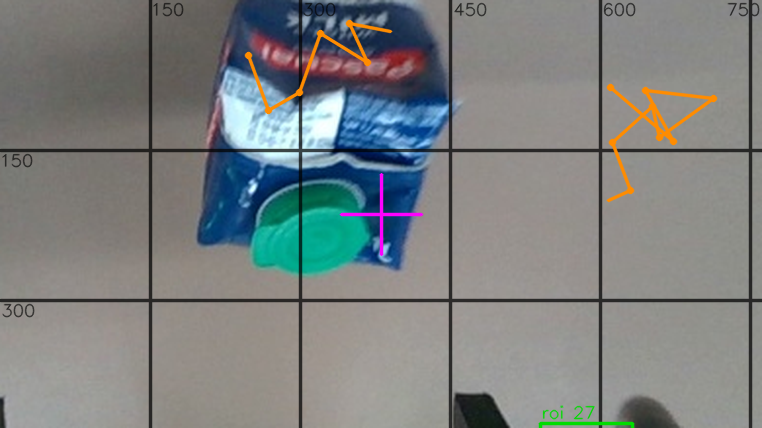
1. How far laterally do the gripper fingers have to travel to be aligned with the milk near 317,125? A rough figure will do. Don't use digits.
right two centimetres
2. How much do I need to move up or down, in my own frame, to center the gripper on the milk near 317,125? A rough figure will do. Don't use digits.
up six centimetres
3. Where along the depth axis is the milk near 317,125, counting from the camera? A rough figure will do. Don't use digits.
twenty-one centimetres
